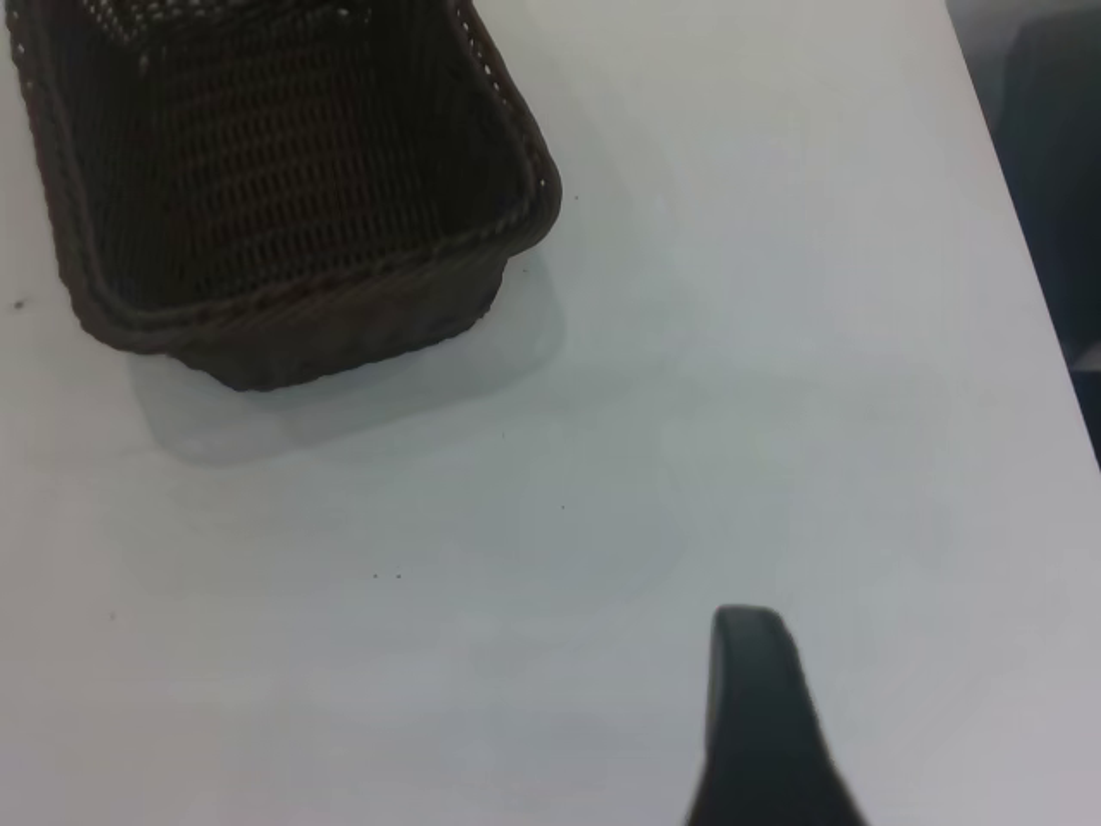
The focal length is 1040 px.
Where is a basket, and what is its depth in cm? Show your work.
Position in the image: (532, 181)
Opposite edges: (45, 195), (561, 195)
Size in pixels = 561 - 45 = 516 px
Real size ≈ 19.7 cm
Distance from the camera = focal length · real size / size in pixels = 1040 · 19.7 / 516 = 39.7 cm
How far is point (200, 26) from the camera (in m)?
0.577
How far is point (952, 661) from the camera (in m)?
0.448
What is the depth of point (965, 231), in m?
0.574
